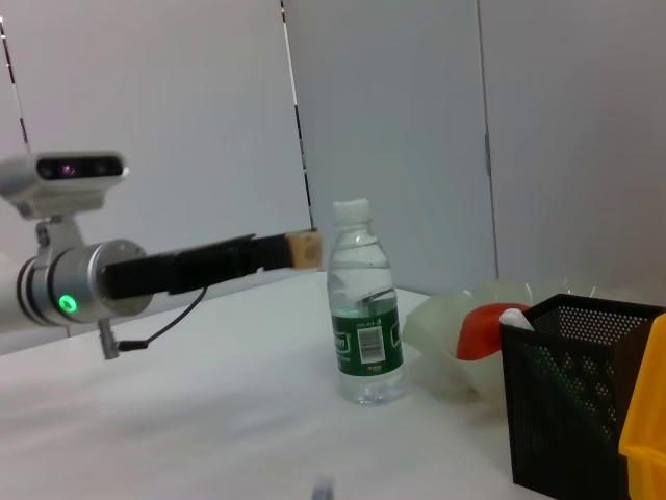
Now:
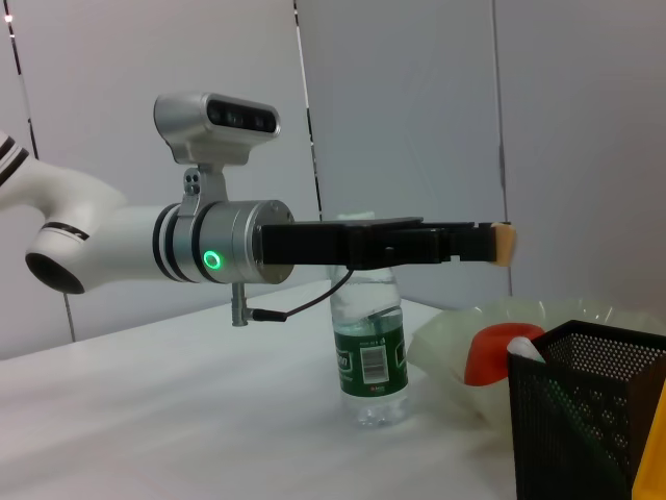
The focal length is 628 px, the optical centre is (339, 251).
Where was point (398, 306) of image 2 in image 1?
[392, 289]
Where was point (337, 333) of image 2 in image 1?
[334, 316]
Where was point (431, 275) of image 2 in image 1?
[420, 263]
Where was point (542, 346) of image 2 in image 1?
[531, 318]
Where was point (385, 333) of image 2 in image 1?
[380, 315]
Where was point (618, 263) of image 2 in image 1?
[600, 243]
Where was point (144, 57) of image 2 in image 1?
[133, 55]
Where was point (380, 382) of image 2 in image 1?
[377, 362]
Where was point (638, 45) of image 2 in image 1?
[615, 34]
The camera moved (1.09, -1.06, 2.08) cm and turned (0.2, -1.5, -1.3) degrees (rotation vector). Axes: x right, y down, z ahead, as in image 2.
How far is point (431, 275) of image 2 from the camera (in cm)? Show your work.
Match in image 1: (420, 263)
Lens distortion: small
Corrected for the turn = (420, 263) rotated by (-0.2, 1.5, 1.3) degrees = (436, 267)
Shift in y = 267 - 275 = -8 px, too small to triangulate
Estimated depth ≈ 84.4 cm
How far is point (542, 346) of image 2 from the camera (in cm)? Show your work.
Match in image 1: (531, 318)
Lens distortion: small
Corrected for the turn = (531, 318) rotated by (-0.2, 1.5, 1.3) degrees = (548, 325)
Shift in y = 325 - 346 = -21 px
Pixels from centre = 325 - 251 = 74 px
Depth = (focal length × move down - pixels from centre × move ahead) / shift = (628 × (-1.06) - 74 × 2.08) / (-21) = (-665.68 - 153.92) / (-21) = -819.6 / (-21) = 39.0 cm
